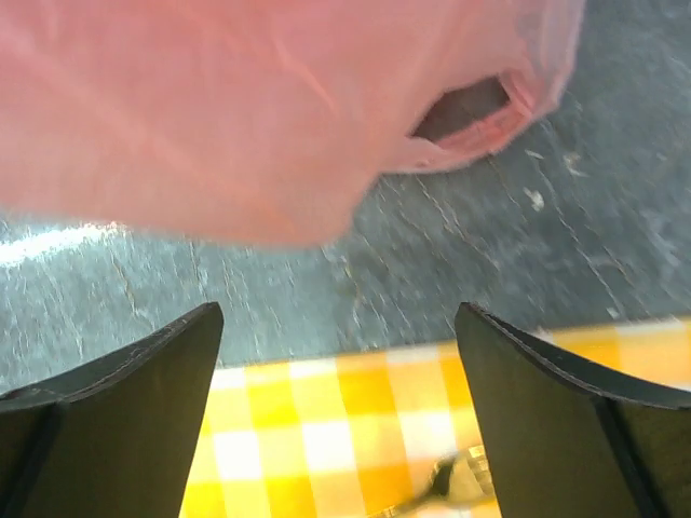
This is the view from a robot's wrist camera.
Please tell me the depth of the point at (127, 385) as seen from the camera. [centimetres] 9 centimeters, roughly.
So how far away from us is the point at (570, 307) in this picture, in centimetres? Around 20 centimeters.
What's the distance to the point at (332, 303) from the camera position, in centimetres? 23 centimeters, roughly.
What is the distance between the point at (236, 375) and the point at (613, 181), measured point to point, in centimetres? It's about 22 centimeters.
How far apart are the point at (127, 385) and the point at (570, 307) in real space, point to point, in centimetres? Best guess: 19 centimeters.
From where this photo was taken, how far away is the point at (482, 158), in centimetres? That's 21 centimeters.
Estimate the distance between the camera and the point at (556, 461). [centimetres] Estimated at 8 centimeters.
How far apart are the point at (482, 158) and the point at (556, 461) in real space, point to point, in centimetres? About 16 centimeters apart.
